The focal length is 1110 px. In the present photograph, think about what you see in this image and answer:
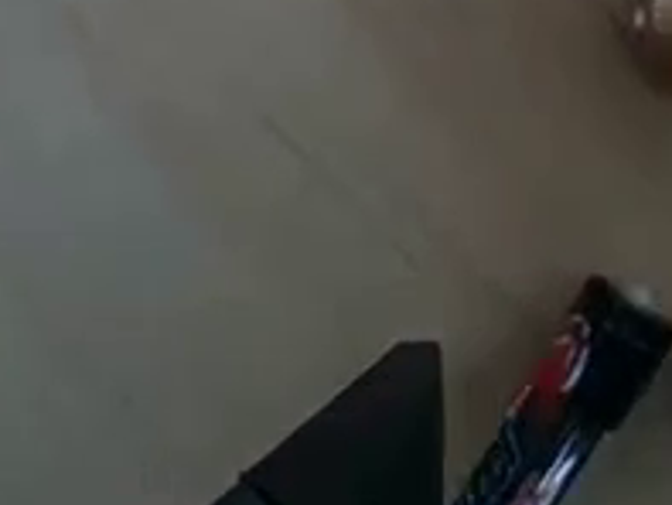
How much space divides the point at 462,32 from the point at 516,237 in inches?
0.83

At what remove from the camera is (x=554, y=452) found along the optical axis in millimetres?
107

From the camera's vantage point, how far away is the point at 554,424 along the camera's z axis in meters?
0.107

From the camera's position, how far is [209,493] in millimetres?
119

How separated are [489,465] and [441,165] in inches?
1.19

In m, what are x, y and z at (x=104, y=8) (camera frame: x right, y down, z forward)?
(-0.023, -0.025, 0.114)

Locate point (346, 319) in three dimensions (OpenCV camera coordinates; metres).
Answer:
(0.001, 0.007, 0.114)

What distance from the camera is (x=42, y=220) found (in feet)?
0.387

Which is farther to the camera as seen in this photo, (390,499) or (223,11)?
(223,11)

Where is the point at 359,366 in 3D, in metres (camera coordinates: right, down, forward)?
(0.003, 0.012, 0.115)

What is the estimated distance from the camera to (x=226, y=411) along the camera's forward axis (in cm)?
11.8

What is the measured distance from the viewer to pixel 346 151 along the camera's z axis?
0.112 m

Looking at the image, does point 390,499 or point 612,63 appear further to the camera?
point 612,63

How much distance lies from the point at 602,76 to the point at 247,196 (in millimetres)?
37

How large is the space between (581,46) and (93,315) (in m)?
0.057

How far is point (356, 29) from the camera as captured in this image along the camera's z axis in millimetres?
110

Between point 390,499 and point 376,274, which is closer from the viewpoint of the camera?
point 390,499

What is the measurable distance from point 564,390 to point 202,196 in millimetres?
41

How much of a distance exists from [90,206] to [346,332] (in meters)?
0.029

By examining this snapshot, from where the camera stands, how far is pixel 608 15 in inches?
4.16

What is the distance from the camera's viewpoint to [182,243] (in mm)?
116
